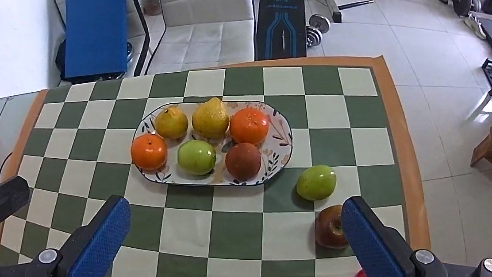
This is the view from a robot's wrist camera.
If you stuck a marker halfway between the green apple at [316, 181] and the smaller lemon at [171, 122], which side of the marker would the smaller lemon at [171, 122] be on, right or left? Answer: Left
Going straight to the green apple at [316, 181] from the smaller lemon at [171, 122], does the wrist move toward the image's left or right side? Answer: Right
